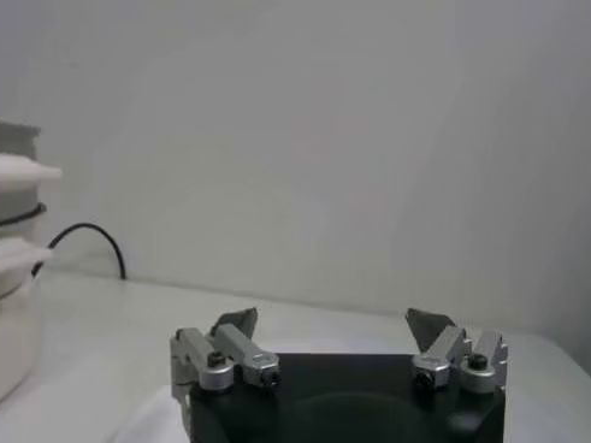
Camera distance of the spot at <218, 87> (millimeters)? Approx. 570mm.
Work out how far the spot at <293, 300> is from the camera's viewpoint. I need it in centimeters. Approx. 60.2cm.
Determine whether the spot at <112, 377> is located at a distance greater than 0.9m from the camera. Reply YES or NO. NO.
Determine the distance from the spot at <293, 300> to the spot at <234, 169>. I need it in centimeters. Approx. 21.6cm.
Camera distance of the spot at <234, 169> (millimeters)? Approx. 586mm.
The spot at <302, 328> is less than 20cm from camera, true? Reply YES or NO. NO.
